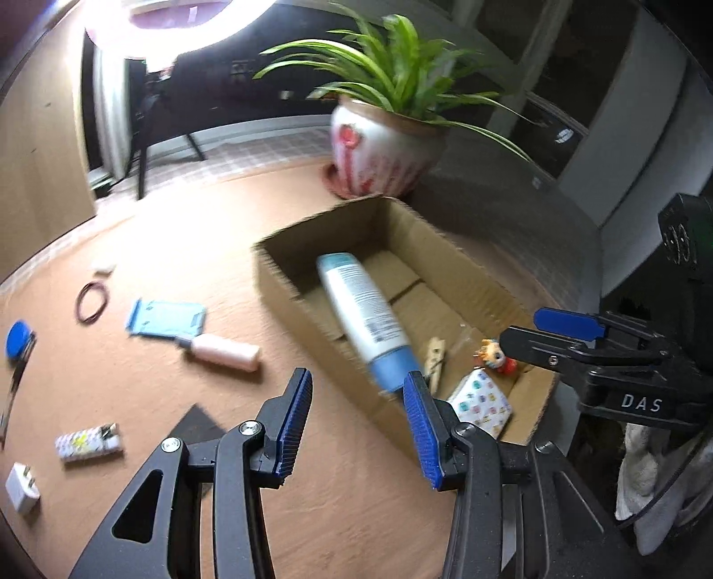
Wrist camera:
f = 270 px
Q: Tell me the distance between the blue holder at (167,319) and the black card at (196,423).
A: 9.9 centimeters
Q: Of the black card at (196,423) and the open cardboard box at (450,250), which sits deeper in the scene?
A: The open cardboard box
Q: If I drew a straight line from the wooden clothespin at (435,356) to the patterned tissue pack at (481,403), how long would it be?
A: 6.1 centimeters
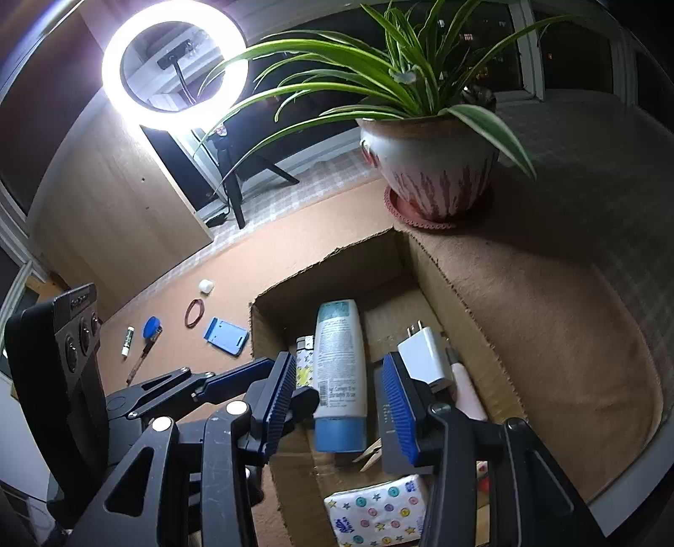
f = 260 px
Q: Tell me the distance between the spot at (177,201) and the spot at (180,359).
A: 30.7 centimeters
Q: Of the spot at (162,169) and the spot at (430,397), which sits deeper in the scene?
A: The spot at (162,169)
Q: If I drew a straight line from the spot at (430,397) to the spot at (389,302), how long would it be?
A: 18.0 centimeters
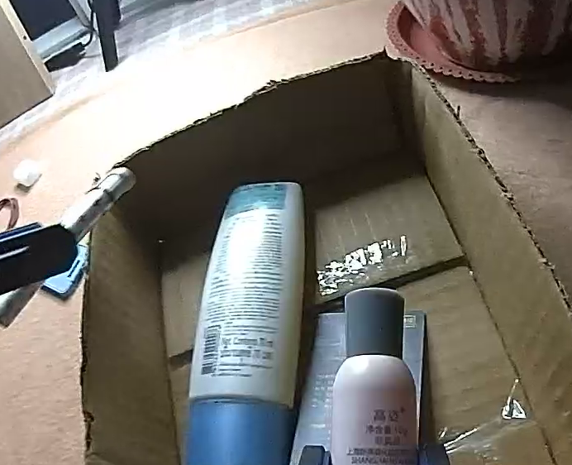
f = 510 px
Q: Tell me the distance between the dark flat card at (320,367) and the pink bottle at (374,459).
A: 10.5 centimeters
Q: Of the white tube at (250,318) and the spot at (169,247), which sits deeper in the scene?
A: The spot at (169,247)
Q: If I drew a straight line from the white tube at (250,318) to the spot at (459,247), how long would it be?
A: 10.0 centimeters
